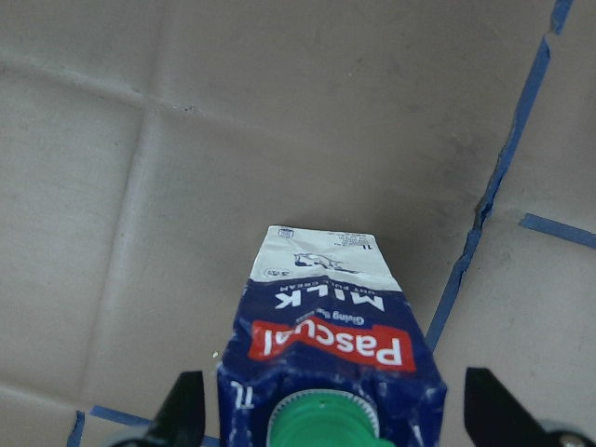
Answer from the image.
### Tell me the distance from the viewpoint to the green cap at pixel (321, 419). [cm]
12 cm

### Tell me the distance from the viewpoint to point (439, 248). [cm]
31 cm

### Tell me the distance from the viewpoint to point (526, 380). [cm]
33 cm

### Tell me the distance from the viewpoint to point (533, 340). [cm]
32 cm

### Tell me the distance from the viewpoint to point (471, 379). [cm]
14 cm

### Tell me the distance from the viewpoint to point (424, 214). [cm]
30 cm

